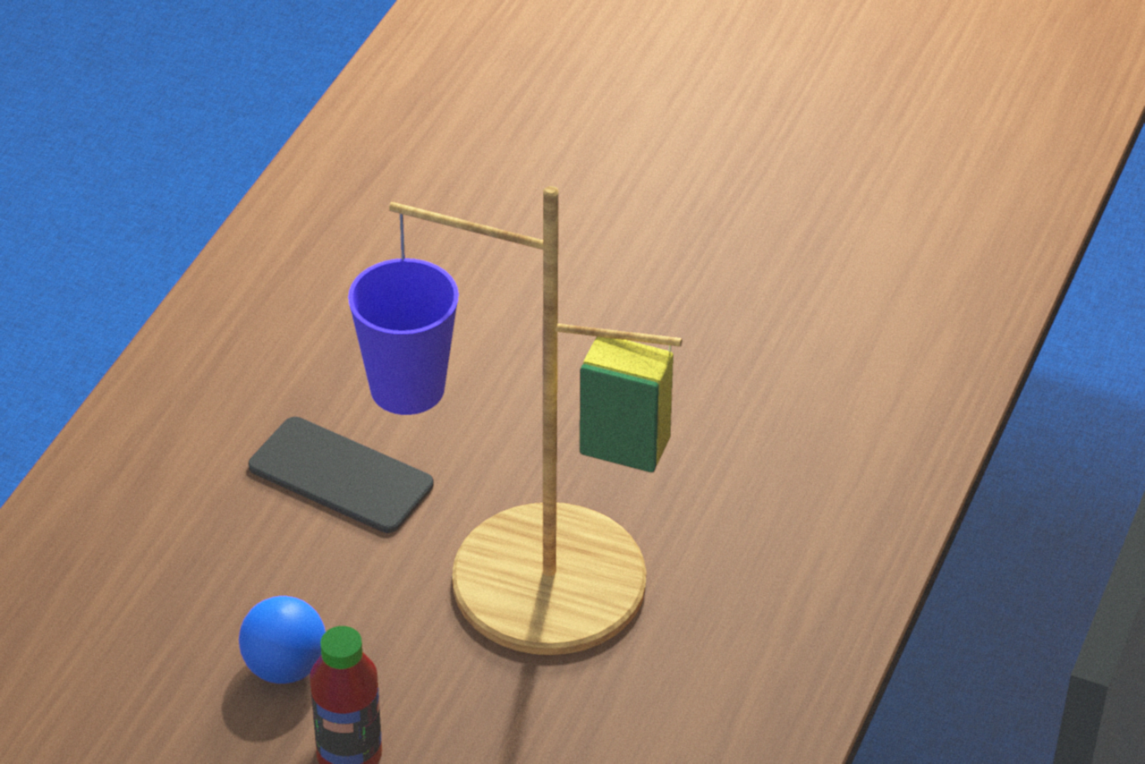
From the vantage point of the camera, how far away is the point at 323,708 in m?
2.121

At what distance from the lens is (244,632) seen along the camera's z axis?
220.5 cm

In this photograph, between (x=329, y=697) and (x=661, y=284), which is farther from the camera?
(x=661, y=284)

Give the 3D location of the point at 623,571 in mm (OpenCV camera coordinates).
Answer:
(40, 150, 2302)

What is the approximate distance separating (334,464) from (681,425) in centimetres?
29.3

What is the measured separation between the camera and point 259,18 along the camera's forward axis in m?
4.351

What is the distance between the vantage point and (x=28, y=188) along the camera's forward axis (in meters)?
4.072

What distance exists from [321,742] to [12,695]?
25.5 centimetres

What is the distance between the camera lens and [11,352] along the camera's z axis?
12.595 feet

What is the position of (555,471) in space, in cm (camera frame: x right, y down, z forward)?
(-1.3, 6.9, 221.5)

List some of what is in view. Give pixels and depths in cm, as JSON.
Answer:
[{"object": "bottle", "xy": [345, 700], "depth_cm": 210.9}, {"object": "sponge", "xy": [625, 403], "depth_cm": 208.5}]

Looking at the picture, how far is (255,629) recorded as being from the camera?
219.7 cm

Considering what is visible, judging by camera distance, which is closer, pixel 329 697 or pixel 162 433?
pixel 329 697

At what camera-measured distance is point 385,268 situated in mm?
2112

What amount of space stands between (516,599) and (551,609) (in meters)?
0.029

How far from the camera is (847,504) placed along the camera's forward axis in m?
2.374

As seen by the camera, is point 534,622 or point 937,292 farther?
point 937,292

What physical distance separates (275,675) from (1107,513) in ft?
5.593
